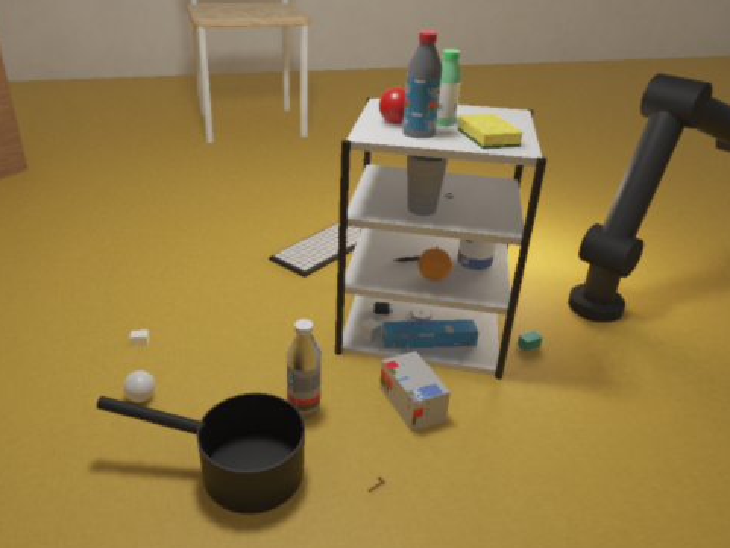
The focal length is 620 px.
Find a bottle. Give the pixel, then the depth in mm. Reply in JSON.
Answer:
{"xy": [449, 88], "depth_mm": 1117}

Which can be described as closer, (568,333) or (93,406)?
(93,406)

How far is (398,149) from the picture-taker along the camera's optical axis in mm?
1055

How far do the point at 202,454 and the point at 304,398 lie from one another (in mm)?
228

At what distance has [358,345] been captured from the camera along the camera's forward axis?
130.2cm

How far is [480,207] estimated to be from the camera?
47.62 inches

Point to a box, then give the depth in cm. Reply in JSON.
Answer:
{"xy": [430, 334], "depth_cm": 129.2}

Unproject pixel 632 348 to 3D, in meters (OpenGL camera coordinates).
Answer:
(0.577, -0.160, -1.373)

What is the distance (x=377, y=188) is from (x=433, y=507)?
0.614 metres

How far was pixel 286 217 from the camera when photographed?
183.9cm

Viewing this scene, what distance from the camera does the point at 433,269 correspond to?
1.216 metres

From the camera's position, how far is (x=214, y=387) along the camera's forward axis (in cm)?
118.8

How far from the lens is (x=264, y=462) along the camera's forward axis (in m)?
1.036

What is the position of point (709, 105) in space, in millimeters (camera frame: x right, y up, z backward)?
(715, 351, -1309)

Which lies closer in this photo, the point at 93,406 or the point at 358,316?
the point at 93,406

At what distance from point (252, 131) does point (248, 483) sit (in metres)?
1.862

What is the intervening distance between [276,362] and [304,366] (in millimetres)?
214

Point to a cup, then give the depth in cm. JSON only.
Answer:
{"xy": [424, 182], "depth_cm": 112.4}

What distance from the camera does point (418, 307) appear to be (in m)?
1.420

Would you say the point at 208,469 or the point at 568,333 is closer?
the point at 208,469
